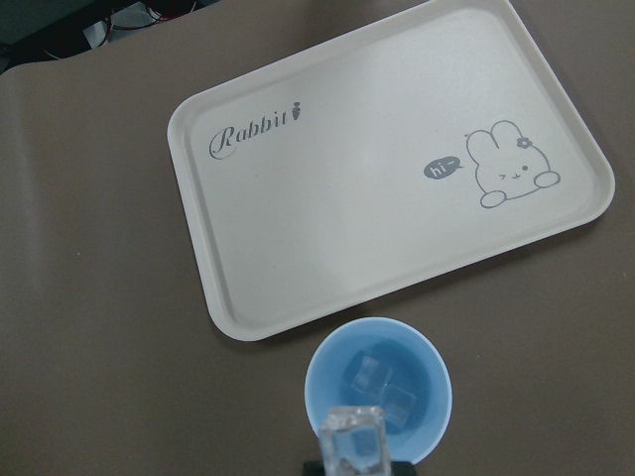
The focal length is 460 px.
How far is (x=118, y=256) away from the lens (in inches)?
15.38

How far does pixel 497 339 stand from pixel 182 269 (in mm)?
247

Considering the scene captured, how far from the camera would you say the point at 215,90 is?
1.346 ft

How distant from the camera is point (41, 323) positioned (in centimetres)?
38.6

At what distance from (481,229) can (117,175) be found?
0.32m

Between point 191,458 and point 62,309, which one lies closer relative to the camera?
point 191,458

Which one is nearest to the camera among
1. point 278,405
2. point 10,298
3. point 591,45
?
point 278,405

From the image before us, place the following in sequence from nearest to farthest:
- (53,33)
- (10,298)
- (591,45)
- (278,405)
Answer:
1. (278,405)
2. (591,45)
3. (10,298)
4. (53,33)

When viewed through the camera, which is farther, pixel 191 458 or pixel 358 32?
pixel 358 32

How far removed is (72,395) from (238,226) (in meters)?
0.19

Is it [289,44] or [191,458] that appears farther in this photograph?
[289,44]

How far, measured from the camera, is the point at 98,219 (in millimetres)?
405

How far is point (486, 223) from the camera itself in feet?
1.11

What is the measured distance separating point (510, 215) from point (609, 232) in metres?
0.07

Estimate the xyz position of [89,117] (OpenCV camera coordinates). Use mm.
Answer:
(-220, -114, 440)

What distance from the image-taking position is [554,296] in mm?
317

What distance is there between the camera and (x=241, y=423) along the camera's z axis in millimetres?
332

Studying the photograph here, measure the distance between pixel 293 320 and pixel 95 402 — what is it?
6.66 inches

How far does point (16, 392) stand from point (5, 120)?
0.879ft

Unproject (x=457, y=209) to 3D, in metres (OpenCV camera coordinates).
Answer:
(0.105, -0.020, 0.347)

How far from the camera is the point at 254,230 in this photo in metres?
0.37

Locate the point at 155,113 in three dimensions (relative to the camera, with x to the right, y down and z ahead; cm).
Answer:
(-15.2, -11.5, 42.7)

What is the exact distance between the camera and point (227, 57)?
430 millimetres
